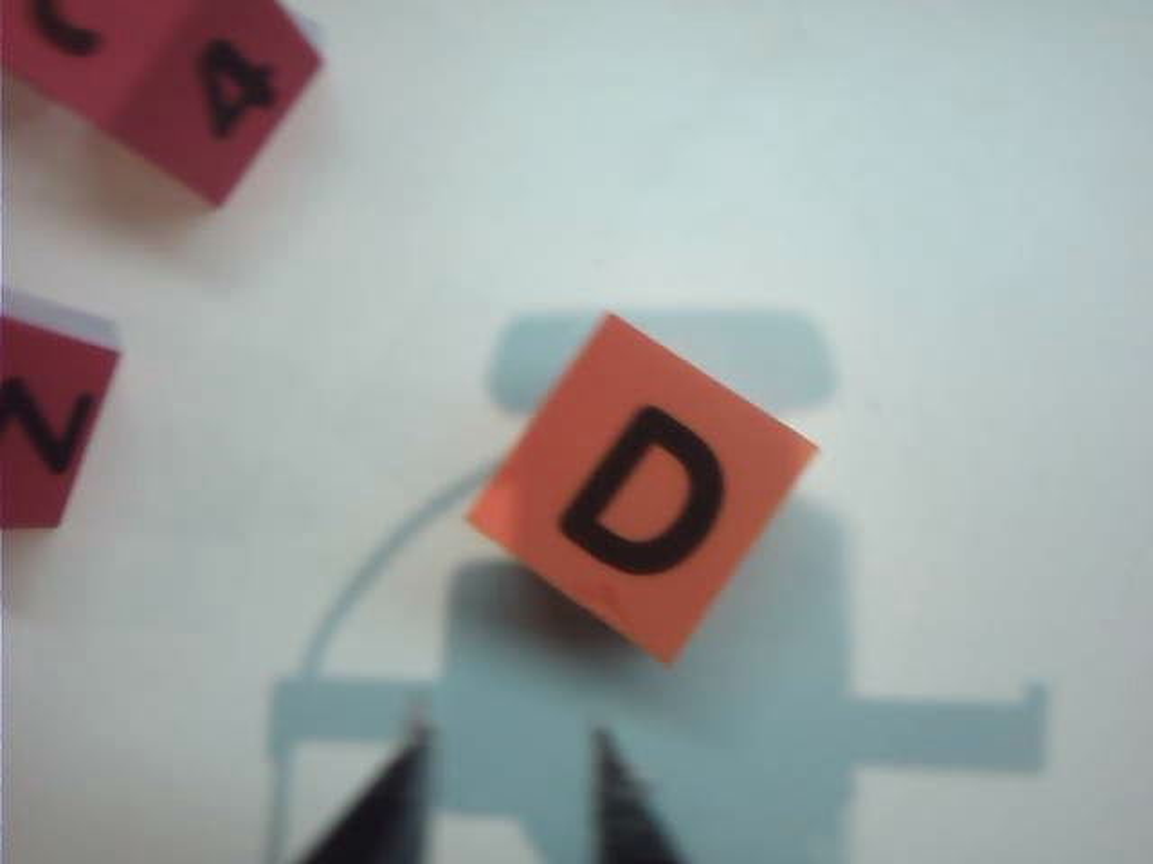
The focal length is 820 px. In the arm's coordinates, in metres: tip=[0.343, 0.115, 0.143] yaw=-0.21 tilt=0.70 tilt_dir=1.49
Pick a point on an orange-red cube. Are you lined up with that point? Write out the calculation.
Orange-red cube: at (644, 483)
Going straight down, the gripper lands at: (606, 639)
Gap right in the image ≈ 0.012 m
Gap up in the image ≈ 0.036 m
Image right, in the arm's axes = (cos(yaw), sin(yaw)) = (cos(-0.21), sin(-0.21)) = (0.978, -0.208)
Image up, in the arm's axes = (-sin(yaw), cos(yaw)) = (0.208, 0.978)
Move = gap right × image right + gap up × image up = 0.012 × (0.978, -0.208) + 0.036 × (0.208, 0.978) = (0.019, 0.033) m
New position = tip + move = (0.343, 0.115) + (0.019, 0.033) = (0.362, 0.148) m
Length of the move = √(0.019² + 0.033²) = 0.038 m
Lined up (within 0.02 m)? 0.038 ≥ 0.02, so no
